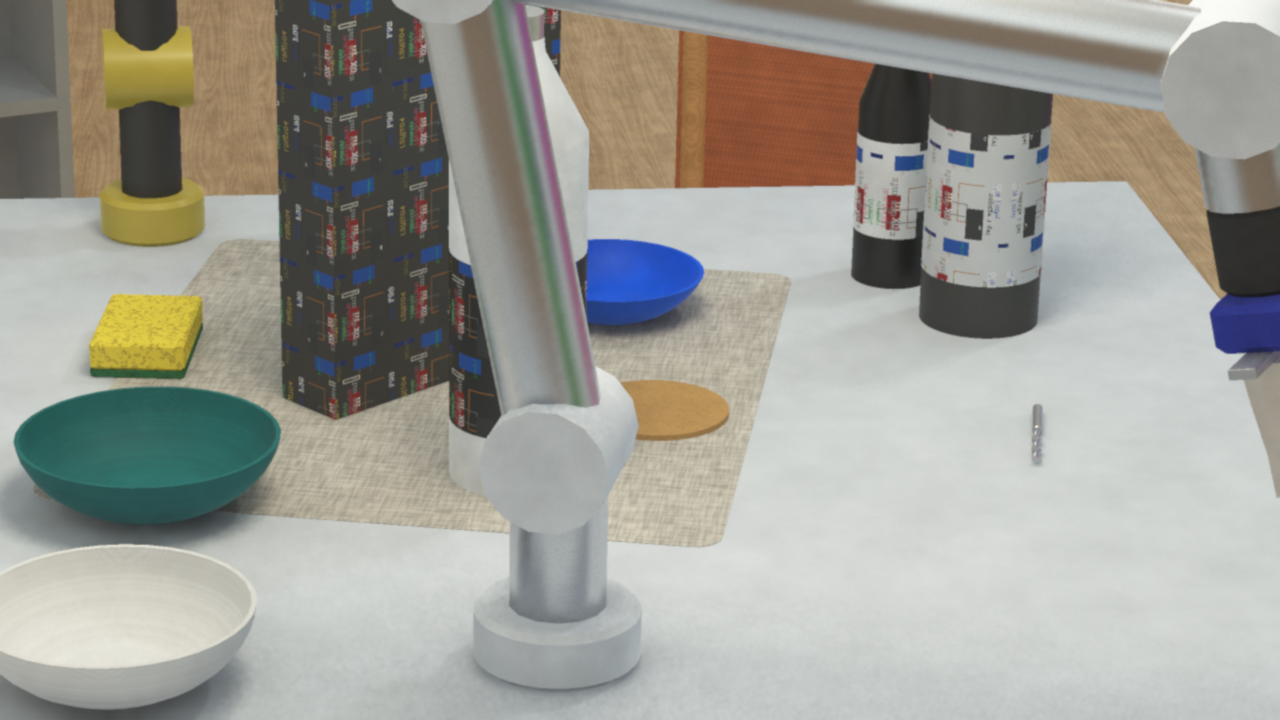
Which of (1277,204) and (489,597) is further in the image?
(489,597)

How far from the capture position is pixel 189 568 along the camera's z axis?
76.25 inches

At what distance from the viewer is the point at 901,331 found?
243.3 cm

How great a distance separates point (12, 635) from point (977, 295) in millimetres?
819

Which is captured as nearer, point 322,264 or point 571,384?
point 571,384

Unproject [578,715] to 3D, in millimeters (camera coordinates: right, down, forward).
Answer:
(-34, 199, 1857)

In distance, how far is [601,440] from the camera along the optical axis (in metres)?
1.836

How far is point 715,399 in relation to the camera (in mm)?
2289

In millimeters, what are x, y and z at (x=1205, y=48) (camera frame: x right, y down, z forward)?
(288, -159, 1694)

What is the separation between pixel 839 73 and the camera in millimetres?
3671

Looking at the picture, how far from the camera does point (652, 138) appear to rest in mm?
5969

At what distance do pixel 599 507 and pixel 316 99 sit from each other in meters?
0.462

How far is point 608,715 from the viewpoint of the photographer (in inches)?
73.16

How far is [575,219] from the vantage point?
208.6cm

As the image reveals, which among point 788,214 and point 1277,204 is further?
point 788,214

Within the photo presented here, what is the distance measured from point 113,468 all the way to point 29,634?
0.858 ft

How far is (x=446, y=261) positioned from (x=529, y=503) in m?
0.467
